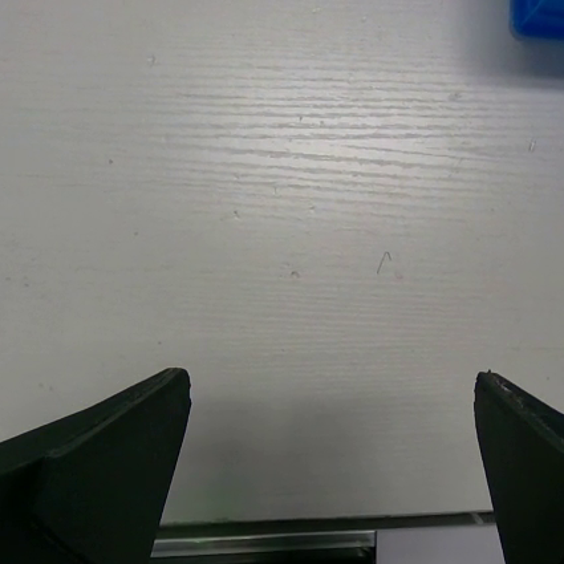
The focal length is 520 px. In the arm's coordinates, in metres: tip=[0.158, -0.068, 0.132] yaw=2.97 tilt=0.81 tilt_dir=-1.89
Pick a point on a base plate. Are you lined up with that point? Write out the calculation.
Base plate: at (267, 544)
Going straight down, the gripper lands at: (305, 335)
Error right in the picture ≈ -0.022 m
Error up in the picture ≈ -0.114 m
Picture right, in the arm's axes = (cos(yaw), sin(yaw)) = (cos(2.97), sin(2.97)) = (-0.985, 0.171)
Picture up, in the arm's axes = (-sin(yaw), cos(yaw)) = (-0.171, -0.985)
Move = error right · picture right + error up · picture up = -0.022 · (-0.985, 0.171) + (-0.114) · (-0.171, -0.985) = (0.041, 0.109) m
Target = tip + move = (0.158, -0.068) + (0.041, 0.109) = (0.199, 0.041) m
Distance to move = √(0.041² + 0.109²) = 0.116 m
Lined up (within 0.02 m)? 0.116 ≥ 0.02, so no
